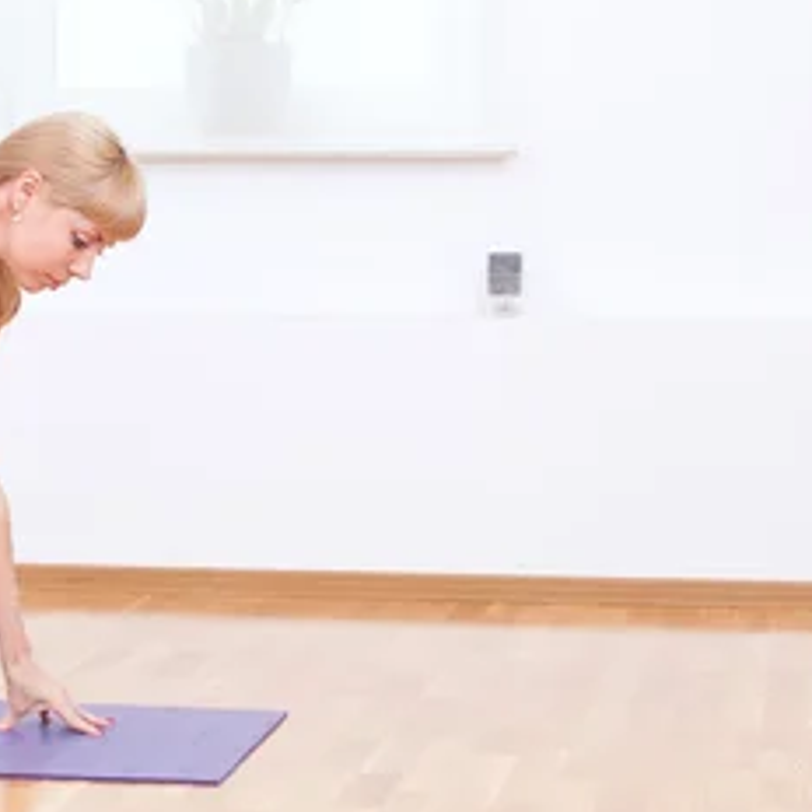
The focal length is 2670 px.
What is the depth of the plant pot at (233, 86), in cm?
548.4
